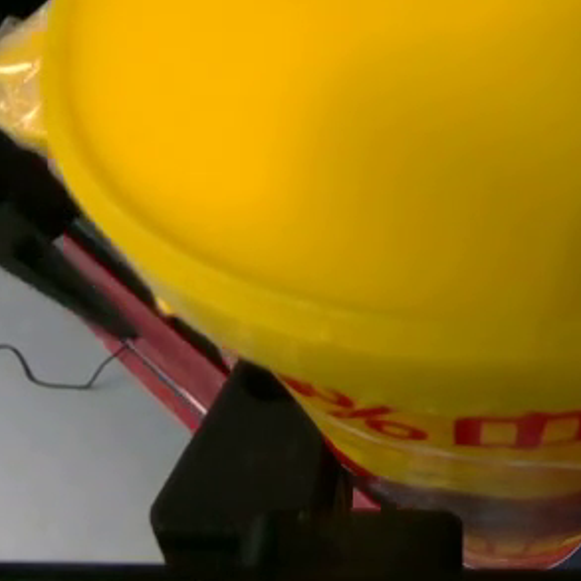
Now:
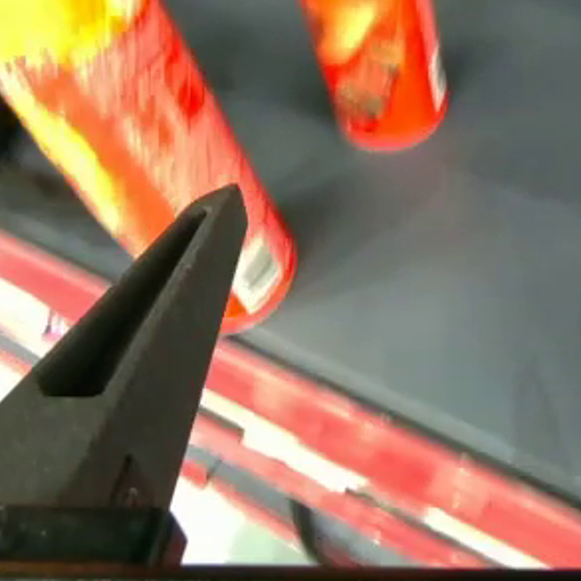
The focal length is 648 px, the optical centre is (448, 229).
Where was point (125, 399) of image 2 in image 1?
on the gripper
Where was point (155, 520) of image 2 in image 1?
on the gripper
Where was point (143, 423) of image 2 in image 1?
on the gripper
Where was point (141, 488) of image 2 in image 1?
on the gripper
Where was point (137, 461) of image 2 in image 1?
on the gripper
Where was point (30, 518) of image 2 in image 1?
on the gripper
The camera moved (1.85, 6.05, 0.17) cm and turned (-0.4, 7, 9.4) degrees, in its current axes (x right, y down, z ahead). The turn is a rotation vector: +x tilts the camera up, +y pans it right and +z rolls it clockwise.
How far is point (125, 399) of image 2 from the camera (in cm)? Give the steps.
Same point in image 1: it moves with the camera, so can't triangulate
Estimated depth: about 7.7 cm
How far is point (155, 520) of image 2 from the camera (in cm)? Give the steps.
Same point in image 1: it moves with the camera, so can't triangulate
Estimated depth: about 6.2 cm
